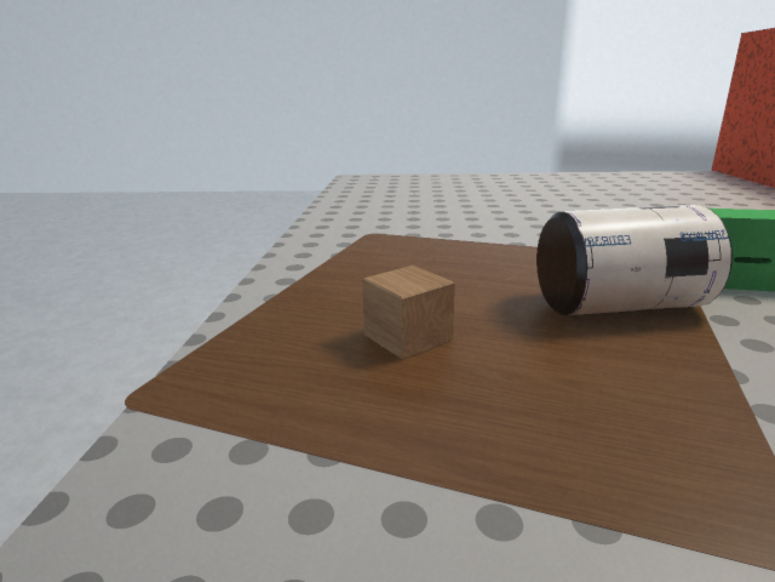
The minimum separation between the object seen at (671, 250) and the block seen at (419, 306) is 82 millimetres.
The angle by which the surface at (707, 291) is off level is 67°.
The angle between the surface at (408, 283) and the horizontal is 0°.
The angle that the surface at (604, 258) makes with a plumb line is 23°.
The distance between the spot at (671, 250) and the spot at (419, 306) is 172 millimetres.
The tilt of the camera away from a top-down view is 68°.
